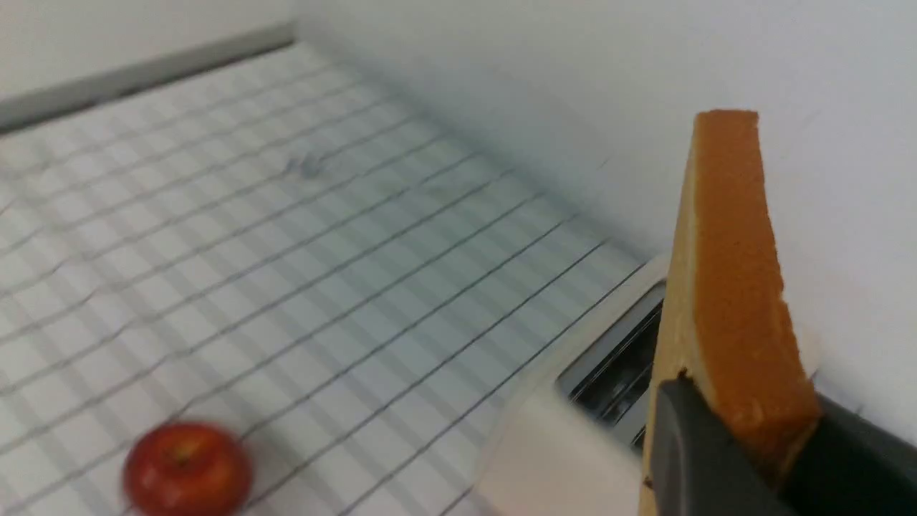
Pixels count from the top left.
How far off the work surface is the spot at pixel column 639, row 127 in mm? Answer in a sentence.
It's 131 millimeters up.
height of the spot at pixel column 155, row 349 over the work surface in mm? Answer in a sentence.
It's 0 millimeters up.
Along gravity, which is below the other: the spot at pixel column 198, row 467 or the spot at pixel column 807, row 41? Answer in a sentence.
The spot at pixel column 198, row 467 is lower.
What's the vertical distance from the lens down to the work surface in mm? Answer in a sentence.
It's 473 millimeters up.
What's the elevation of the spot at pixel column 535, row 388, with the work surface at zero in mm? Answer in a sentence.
Its height is 159 millimeters.
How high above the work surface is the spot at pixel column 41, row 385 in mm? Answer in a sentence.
Its height is 0 millimeters.
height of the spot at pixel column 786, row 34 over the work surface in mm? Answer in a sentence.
Its height is 271 millimeters.
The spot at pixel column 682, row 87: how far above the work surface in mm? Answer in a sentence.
It's 189 millimeters up.
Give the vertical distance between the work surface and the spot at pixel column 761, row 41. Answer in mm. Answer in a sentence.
It's 257 millimeters up.
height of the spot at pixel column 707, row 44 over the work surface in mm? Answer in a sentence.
Its height is 234 millimeters.
